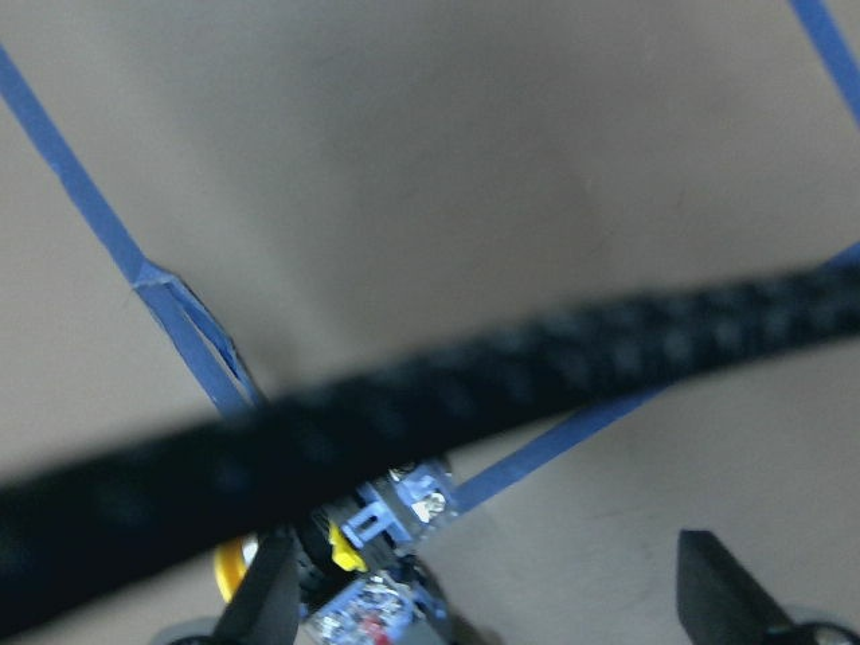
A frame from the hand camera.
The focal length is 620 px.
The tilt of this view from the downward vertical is 7 degrees.
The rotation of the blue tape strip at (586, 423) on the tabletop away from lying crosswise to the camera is 33 degrees.
